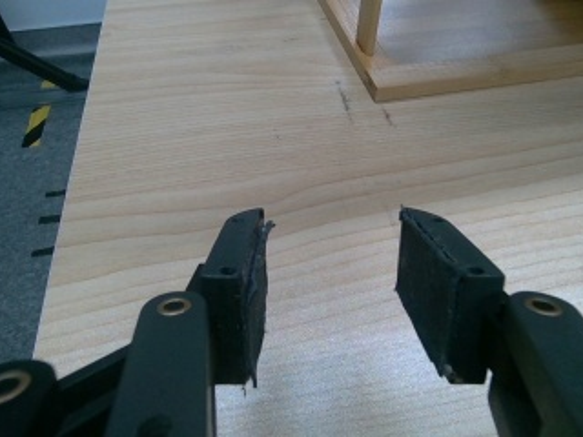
Query: Who's farther from the camera here, the point at 50,60 or the point at 270,365?
Result: The point at 50,60 is the more distant one.
Query: How far from the point at 66,159 is the point at 270,365?
Result: I'd say 1.078 m.
Query: What's the range from the camera to the point at 452,108?
Result: Roughly 0.227 m.
